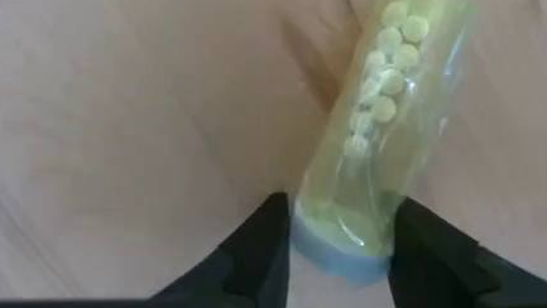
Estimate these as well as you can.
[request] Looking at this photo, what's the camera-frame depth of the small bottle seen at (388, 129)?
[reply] 9.5 centimeters
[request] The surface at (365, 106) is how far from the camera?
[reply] 9.4 centimeters
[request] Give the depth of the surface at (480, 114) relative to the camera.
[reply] 10.5 centimeters
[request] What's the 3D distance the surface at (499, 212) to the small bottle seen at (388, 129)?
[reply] 4.9 centimeters
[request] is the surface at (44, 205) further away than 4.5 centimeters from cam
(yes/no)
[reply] Yes
